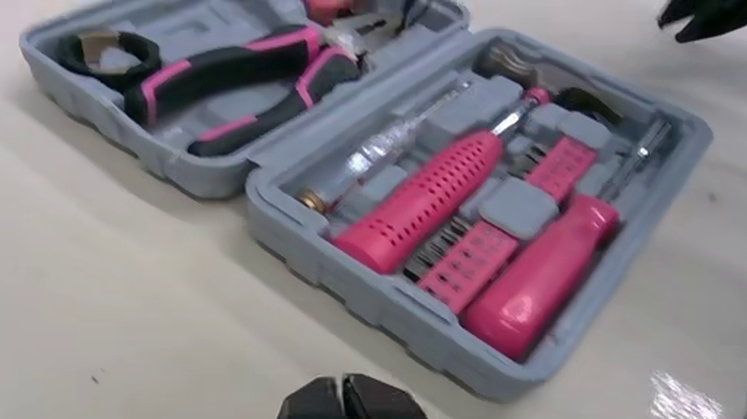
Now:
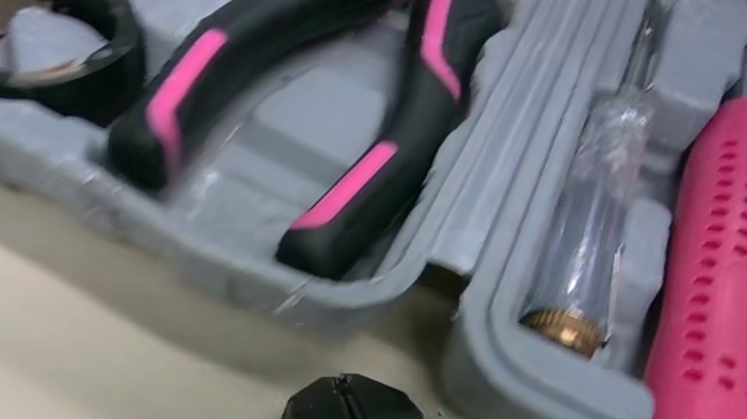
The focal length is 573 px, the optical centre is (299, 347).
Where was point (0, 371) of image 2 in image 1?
[173, 281]
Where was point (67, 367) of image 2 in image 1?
[207, 282]
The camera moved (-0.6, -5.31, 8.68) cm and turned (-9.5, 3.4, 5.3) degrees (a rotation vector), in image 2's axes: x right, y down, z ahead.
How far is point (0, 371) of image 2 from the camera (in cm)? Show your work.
Match in image 1: (173, 281)
Lens distortion: small
Without the rotation = (173, 281) rotated by (9.5, -3.4, -5.3) degrees = (122, 195)
Disparity in y = 195 - 371 = -176 px
Pixels from centre = 195 - 347 = -152 px
Depth = (focal length · move down - pixels from centre · move ahead) / disparity = (573 · (-5.31) - (-152) · 8.68) / (-176) = (-3042.63 - (-1319.36)) / (-176) = -1723.27 / (-176) = 9.8 cm
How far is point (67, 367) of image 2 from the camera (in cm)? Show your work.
Match in image 1: (207, 282)
Lens distortion: small
Without the rotation = (207, 282) rotated by (9.5, -3.4, -5.3) degrees = (158, 193)
Disparity in y = 193 - 367 = -174 px
Pixels from centre = 193 - 347 = -154 px
Depth = (focal length · move down - pixels from centre · move ahead) / disparity = (573 · (-5.31) - (-154) · 8.68) / (-174) = (-3042.63 - (-1336.72)) / (-174) = -1705.91 / (-174) = 9.8 cm
